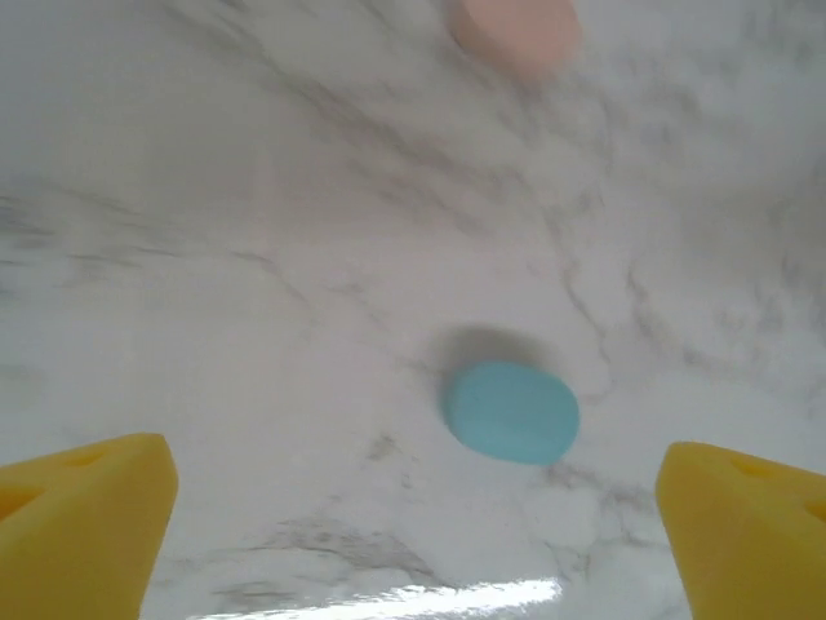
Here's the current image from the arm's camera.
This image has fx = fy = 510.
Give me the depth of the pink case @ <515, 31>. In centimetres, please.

22.0 cm.

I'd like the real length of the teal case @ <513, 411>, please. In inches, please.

2.4 in.

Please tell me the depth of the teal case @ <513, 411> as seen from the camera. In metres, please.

0.211 m.

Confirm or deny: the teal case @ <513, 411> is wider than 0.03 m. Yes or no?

Yes.

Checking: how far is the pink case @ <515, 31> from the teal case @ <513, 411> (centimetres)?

16.5 cm.

